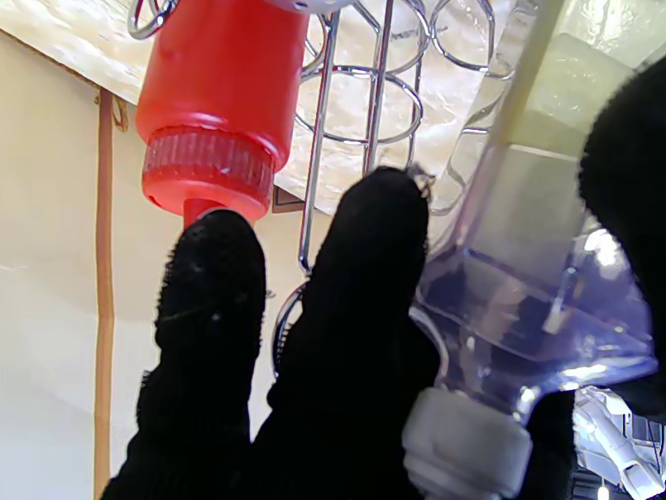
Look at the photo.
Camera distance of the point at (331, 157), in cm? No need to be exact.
It's roughly 43 centimeters from the lens.

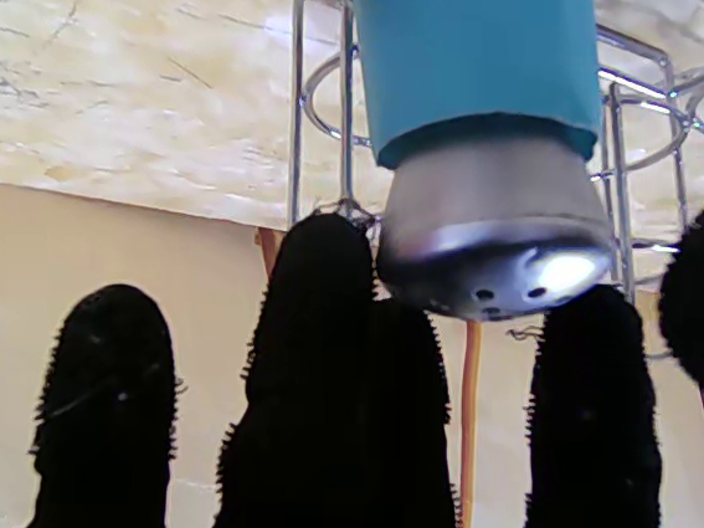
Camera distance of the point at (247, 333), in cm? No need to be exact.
It's roughly 39 centimeters from the lens.

